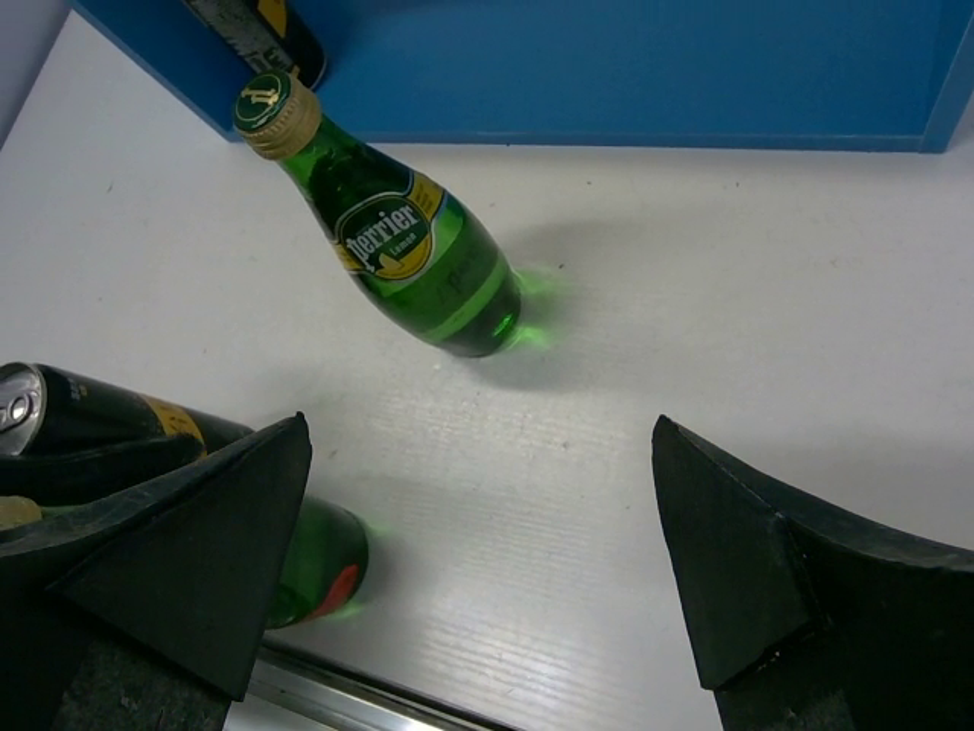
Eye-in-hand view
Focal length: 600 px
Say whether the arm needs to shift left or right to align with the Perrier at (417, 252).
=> left
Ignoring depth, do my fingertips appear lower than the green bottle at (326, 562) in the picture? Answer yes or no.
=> no
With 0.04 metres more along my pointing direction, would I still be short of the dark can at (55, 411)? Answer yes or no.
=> yes
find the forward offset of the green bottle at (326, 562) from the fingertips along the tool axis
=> approximately 0.037 metres
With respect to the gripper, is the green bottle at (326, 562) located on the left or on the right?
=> left
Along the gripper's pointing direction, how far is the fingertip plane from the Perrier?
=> approximately 0.118 metres
